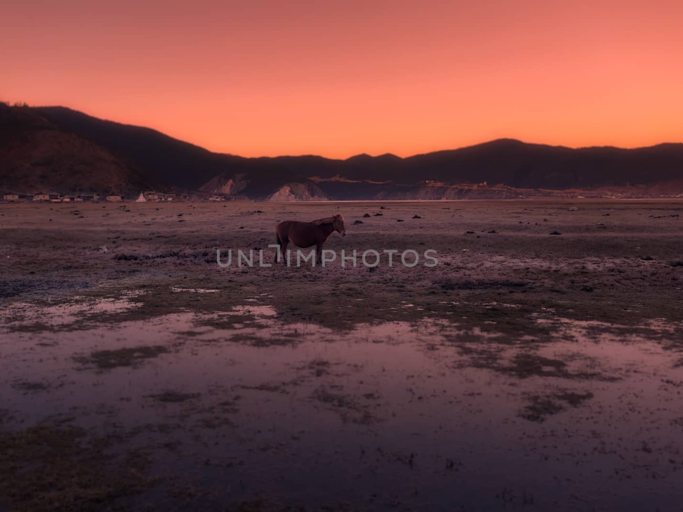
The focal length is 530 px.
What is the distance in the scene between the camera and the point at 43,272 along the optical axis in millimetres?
20341

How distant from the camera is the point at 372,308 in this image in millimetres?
13922

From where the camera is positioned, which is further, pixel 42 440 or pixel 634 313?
pixel 634 313

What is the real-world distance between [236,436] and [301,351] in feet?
12.4

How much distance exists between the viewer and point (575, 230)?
31.9 meters

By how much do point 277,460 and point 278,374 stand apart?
2.96m

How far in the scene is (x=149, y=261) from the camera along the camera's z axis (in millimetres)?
23157

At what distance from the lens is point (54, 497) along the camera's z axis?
485 cm

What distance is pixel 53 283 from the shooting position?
58.3 ft

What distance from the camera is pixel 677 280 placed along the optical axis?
17783 millimetres

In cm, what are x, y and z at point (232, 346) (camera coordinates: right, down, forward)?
(-211, 175, 1021)

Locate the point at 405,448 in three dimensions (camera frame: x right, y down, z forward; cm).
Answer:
(72, 216, 597)

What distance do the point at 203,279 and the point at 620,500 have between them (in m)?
15.6

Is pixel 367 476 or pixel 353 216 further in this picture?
pixel 353 216

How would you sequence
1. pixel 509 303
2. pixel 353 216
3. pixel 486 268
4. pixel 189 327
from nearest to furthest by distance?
1. pixel 189 327
2. pixel 509 303
3. pixel 486 268
4. pixel 353 216

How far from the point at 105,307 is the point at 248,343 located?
559cm

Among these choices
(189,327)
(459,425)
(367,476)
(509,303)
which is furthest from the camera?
(509,303)

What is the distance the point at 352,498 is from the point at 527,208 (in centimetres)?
7169

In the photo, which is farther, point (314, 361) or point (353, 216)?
point (353, 216)

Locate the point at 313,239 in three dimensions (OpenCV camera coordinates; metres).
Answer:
(-1.23, -0.70, 22.89)

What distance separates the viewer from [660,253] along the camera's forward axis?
2343 centimetres

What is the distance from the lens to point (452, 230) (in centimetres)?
3338

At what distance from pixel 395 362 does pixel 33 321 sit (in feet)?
28.1
